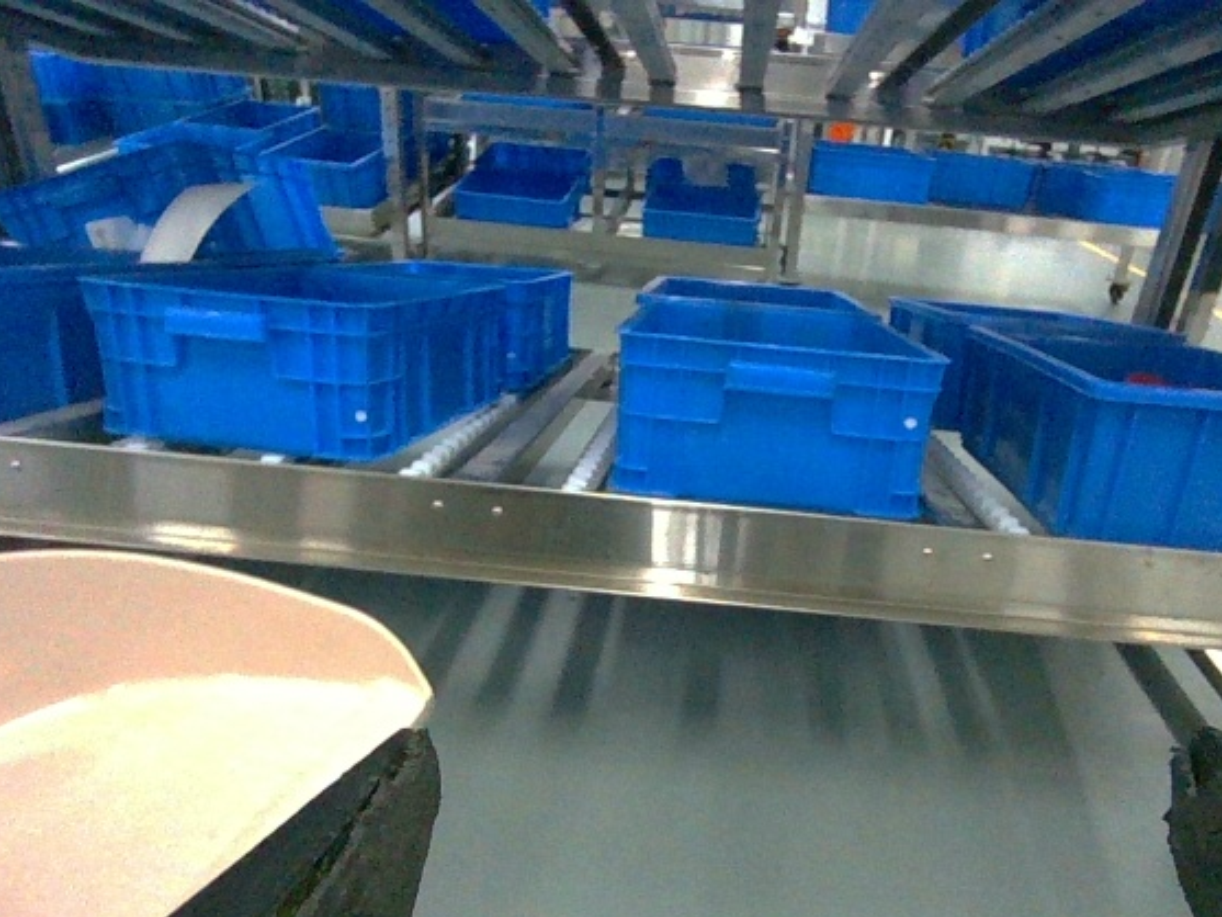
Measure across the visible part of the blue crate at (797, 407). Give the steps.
Physical size ~ 29.3 cm
Edge pixels: (620, 391), (926, 420)
Apparent size = sqrt((926 - 620)**2 + (420 - 391)**2) = 307 px
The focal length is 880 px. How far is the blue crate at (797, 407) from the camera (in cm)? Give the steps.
Depth = focal length * physical size / apparent size = 880 * 29.3 / 307 = 84.0 cm
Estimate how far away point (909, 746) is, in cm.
117.2
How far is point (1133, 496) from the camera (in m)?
0.855
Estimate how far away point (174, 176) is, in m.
1.286
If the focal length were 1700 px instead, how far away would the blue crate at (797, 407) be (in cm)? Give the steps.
Depth = focal length * physical size / apparent size = 1700 * 29.3 / 307 = 162.2 cm
